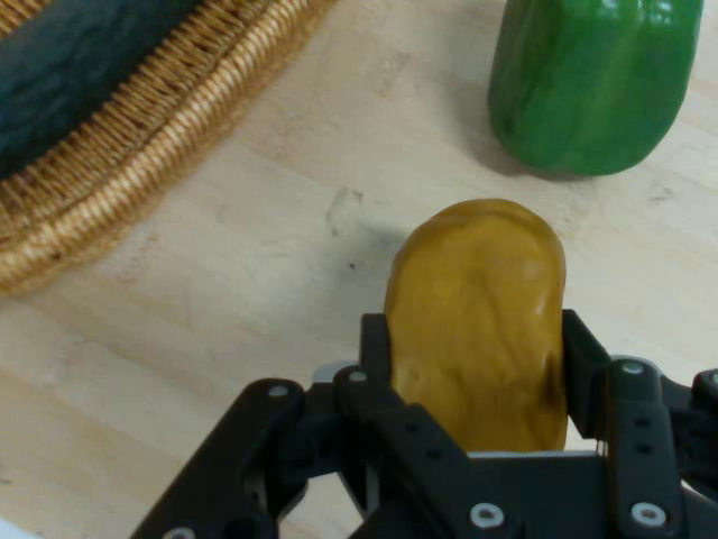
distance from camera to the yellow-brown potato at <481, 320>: 0.174 meters.
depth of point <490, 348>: 0.172 meters.
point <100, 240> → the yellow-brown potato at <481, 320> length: 0.152 meters.
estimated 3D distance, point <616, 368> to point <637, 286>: 0.139 meters.
